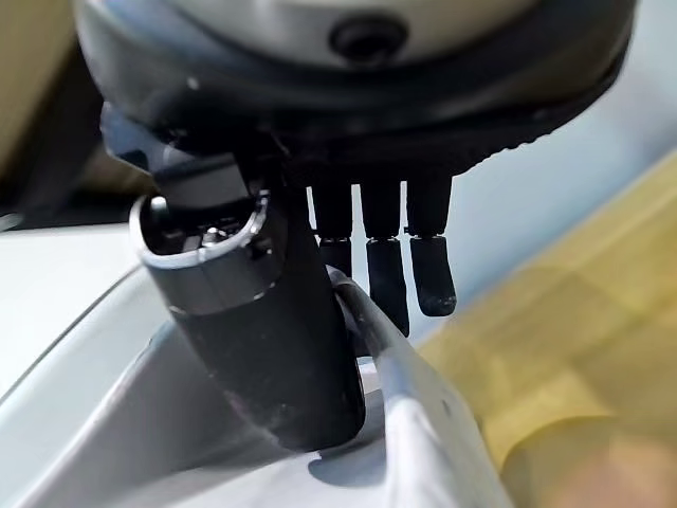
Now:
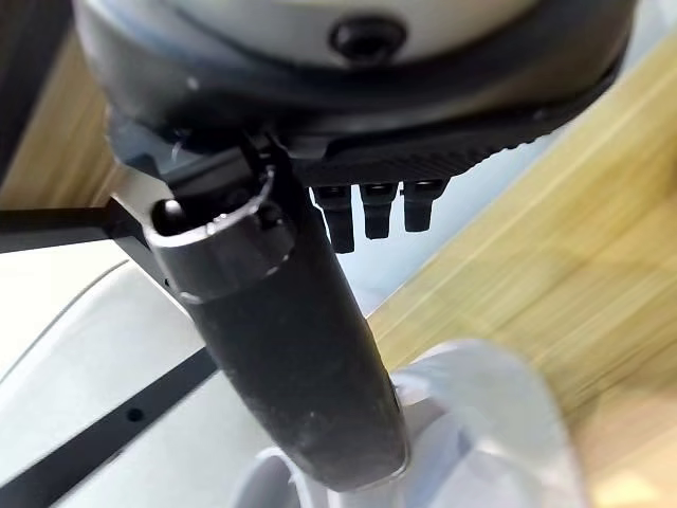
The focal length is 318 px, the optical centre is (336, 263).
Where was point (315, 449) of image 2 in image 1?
on the gripper
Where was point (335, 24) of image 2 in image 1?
on the gripper
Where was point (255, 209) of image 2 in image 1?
moved
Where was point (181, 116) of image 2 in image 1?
on the gripper
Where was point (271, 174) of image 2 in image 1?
on the gripper
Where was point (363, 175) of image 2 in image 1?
on the gripper
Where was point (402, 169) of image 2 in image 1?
on the gripper
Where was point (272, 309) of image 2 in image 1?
on the gripper
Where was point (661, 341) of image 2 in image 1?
out of view
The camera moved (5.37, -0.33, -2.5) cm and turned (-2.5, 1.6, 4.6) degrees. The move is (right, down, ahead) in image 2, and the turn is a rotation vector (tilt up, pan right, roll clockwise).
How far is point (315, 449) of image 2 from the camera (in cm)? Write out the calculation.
Same point in image 1: it moves with the camera, so can't triangulate
Estimated depth ≈ 9.2 cm
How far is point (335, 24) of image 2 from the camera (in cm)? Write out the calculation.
Same point in image 1: it moves with the camera, so can't triangulate
Estimated depth ≈ 3.8 cm
